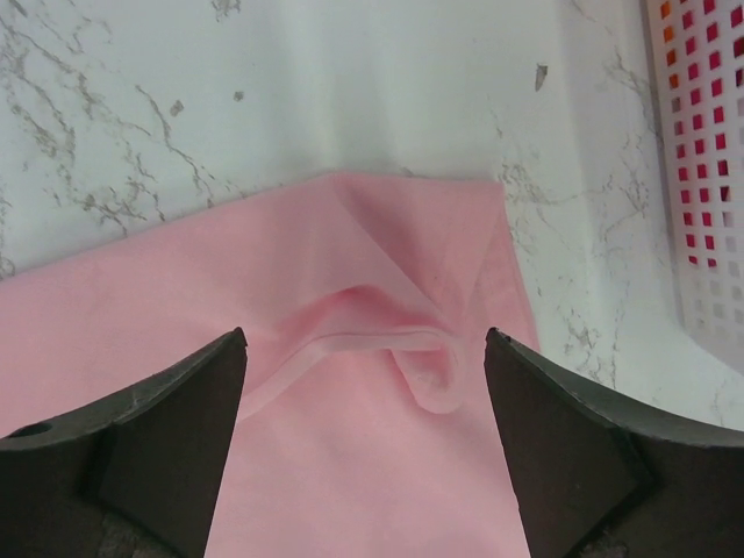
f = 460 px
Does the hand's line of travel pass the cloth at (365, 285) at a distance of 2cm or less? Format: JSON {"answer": false}
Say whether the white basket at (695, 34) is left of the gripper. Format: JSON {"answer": false}
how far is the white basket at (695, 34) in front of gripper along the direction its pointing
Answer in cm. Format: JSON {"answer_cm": 11.5}
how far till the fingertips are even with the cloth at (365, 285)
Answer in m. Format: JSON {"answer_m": 0.056}
